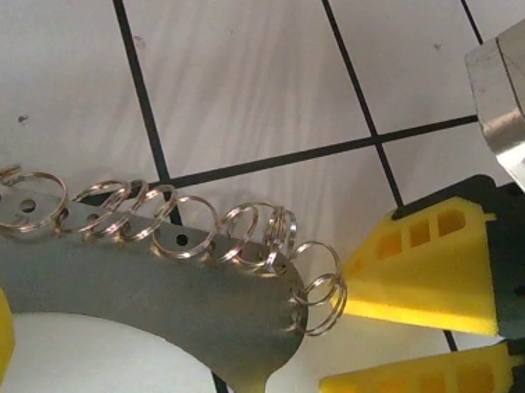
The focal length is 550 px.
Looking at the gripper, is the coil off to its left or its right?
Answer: left
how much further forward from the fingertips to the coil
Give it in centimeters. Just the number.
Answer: 7.6
